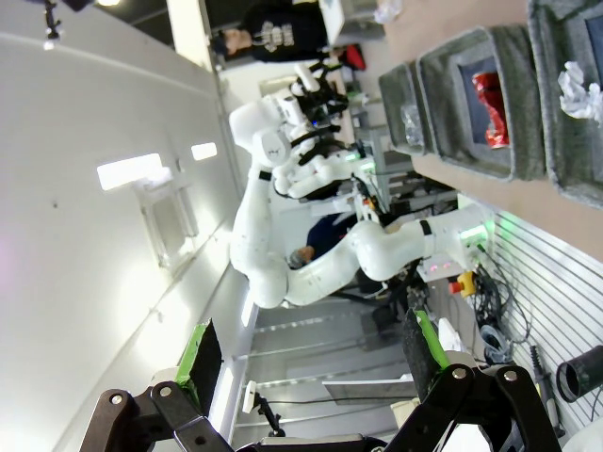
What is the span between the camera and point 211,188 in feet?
16.227

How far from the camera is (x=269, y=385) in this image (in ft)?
12.330

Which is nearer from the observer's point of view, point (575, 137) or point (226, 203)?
point (575, 137)

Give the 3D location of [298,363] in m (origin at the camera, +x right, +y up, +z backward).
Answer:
(-0.005, -1.631, -4.108)

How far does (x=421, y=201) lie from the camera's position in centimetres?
254.3

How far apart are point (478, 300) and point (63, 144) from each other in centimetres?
255.7

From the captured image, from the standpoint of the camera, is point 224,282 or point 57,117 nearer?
point 57,117

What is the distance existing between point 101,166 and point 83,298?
3.573 ft

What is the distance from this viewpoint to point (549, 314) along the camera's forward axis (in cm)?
62.9

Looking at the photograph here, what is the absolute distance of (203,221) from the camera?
169.98 inches

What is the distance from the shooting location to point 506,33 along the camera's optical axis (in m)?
0.337

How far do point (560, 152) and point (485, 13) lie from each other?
0.300 metres

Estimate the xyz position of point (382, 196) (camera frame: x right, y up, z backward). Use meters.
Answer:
(0.631, 0.279, -2.519)

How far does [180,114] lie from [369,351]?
4013 millimetres

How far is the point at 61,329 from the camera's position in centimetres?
158.2

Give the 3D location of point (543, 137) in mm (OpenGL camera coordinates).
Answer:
(330, 129, -370)

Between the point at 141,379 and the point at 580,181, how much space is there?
2609 mm

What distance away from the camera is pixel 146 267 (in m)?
2.725

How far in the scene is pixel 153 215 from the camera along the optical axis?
3113 millimetres

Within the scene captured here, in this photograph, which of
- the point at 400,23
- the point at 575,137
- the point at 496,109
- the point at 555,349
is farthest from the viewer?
the point at 400,23

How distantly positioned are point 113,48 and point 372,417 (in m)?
4.614

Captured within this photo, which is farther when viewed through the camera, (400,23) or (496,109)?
(400,23)

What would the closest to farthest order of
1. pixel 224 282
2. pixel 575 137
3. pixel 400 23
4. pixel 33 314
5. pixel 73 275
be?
pixel 575 137, pixel 400 23, pixel 33 314, pixel 73 275, pixel 224 282
